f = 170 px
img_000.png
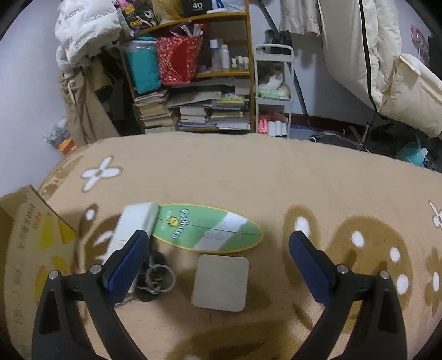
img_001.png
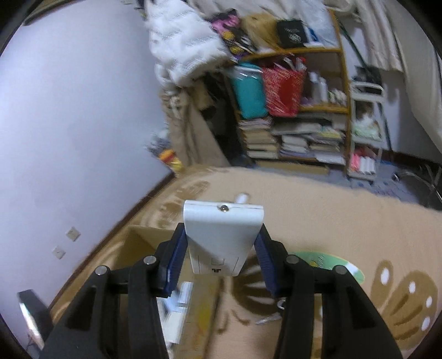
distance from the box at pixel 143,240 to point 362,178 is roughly 111.1 centimetres
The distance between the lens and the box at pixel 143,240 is 28.2 centimetres.
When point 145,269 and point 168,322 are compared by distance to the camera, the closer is point 145,269.
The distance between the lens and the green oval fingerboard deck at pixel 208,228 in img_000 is 18.2 centimetres.
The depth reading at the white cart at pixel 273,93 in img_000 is 76.6 centimetres.
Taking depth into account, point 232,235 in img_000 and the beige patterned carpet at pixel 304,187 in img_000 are 12.2 centimetres apart.
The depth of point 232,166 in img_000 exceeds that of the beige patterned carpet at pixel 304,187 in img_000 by 4.2 centimetres.
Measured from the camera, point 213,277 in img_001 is 22.7 centimetres away.
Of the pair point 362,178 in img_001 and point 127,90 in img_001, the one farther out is point 127,90 in img_001.
